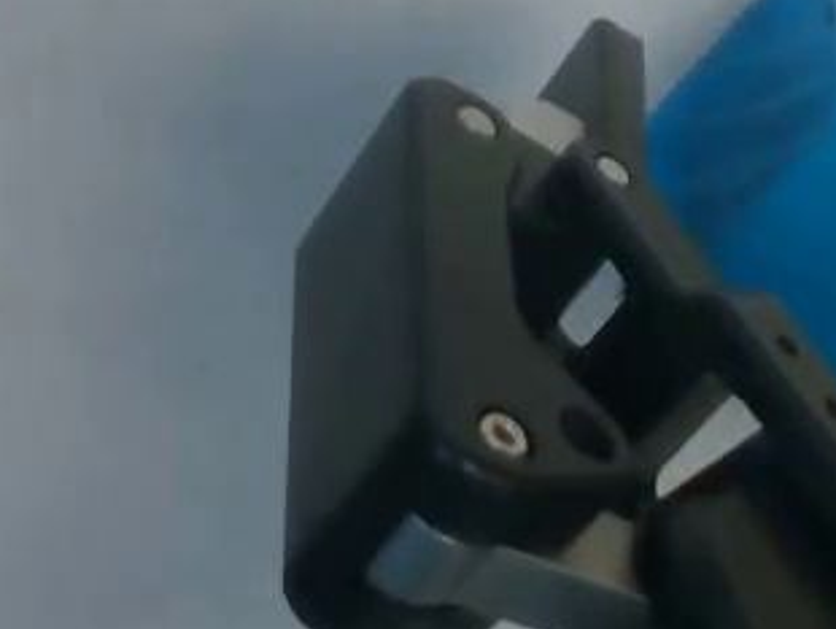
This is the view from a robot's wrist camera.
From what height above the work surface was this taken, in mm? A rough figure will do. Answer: The camera is at 238 mm.
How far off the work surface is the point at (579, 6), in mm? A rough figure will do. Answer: Its height is 0 mm.
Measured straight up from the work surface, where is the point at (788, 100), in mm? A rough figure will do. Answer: It's 37 mm up.
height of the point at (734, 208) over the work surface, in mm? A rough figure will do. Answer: Its height is 49 mm.
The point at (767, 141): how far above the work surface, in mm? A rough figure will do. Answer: It's 42 mm up.
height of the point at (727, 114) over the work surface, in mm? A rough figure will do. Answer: It's 25 mm up.
